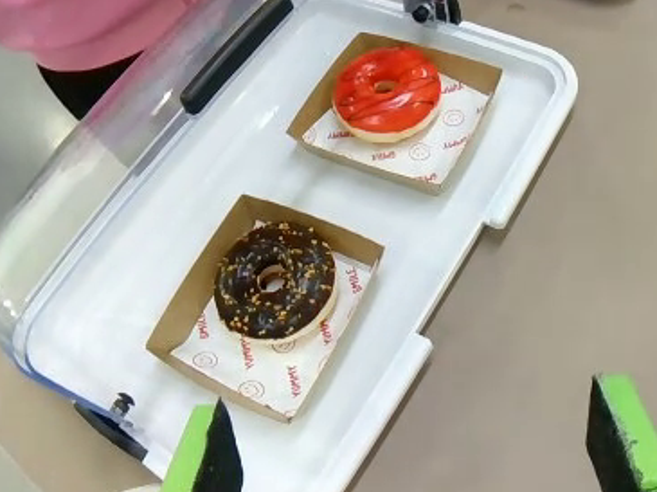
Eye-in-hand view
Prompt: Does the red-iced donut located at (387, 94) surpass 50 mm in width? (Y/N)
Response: Y.

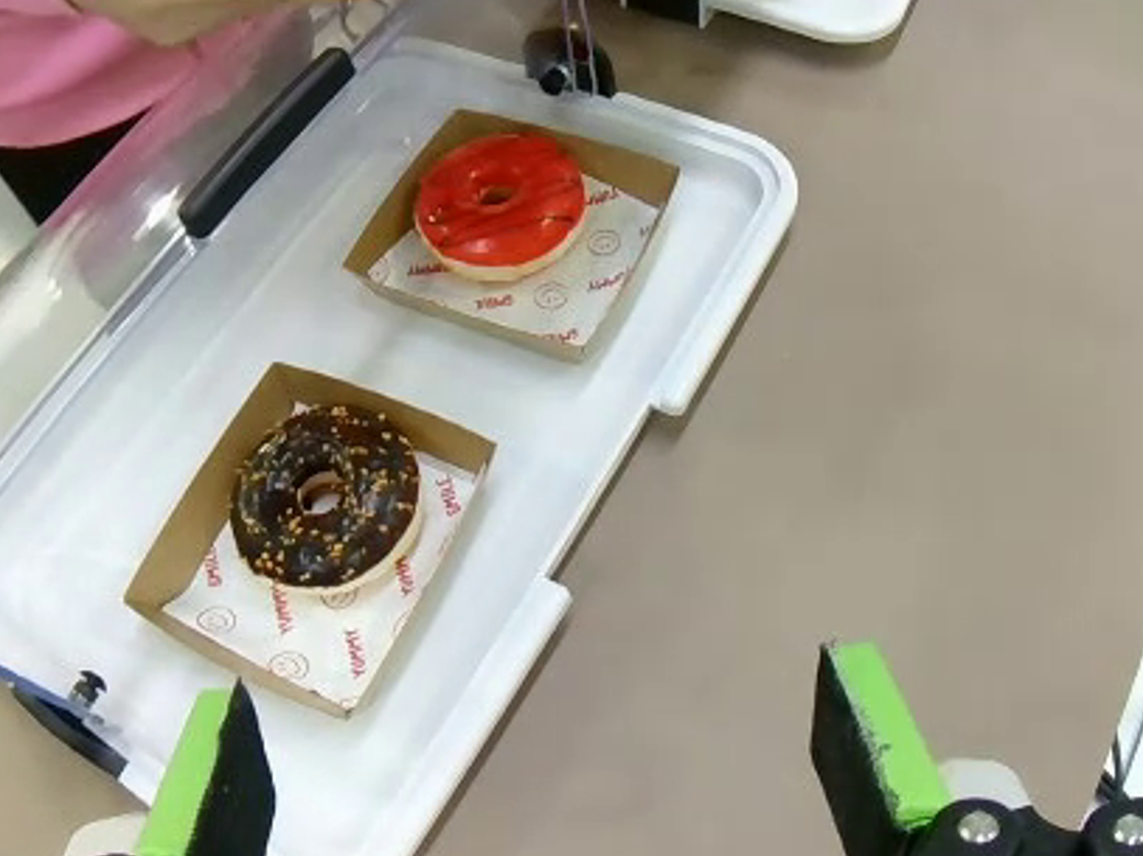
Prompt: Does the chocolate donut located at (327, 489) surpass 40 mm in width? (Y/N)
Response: Y.

